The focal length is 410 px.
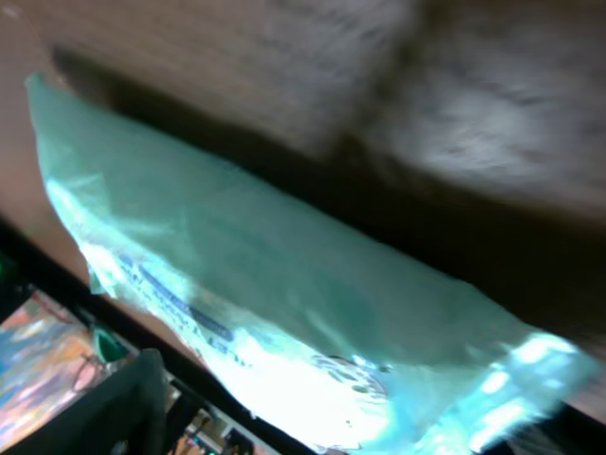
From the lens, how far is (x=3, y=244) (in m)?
0.437

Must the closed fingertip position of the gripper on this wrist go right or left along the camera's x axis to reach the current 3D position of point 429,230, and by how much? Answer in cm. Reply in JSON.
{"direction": "right", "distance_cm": 2.2}

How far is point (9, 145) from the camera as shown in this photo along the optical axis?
0.608 feet

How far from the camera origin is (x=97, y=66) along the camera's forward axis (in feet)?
0.301

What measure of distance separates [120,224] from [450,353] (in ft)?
0.224

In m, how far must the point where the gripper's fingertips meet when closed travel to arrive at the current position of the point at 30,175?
0.182

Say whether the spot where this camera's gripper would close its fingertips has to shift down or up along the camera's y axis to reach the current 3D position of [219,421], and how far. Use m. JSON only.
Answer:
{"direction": "down", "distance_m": 0.141}

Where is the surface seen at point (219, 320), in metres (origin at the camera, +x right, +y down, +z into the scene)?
(-0.017, 0.018, 0.081)

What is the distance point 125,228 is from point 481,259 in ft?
0.227

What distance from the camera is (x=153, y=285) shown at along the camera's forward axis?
0.091 m

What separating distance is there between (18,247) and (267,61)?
0.480 meters

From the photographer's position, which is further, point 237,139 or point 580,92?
point 237,139

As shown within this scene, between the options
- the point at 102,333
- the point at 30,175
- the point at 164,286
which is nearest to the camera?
the point at 164,286

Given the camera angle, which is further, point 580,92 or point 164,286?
point 164,286

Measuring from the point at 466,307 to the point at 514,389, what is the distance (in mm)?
14

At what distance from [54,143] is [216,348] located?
0.198 feet

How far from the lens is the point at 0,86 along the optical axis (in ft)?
0.448

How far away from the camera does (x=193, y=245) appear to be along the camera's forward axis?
7.8 cm

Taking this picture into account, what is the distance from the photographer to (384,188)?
0.068 meters

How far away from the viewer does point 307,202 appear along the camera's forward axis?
83mm

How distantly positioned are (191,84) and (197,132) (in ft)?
0.042

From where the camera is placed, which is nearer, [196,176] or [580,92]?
[580,92]

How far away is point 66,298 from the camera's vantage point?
41.0cm

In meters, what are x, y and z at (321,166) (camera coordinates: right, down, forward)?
(0.003, -0.011, 0.073)

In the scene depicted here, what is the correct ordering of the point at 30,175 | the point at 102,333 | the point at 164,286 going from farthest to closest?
the point at 102,333, the point at 30,175, the point at 164,286

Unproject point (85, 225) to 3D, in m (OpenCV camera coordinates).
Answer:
(-0.051, 0.000, 0.096)

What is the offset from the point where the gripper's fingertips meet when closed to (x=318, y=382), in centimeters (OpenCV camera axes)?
(0.4, -0.7, -2.1)
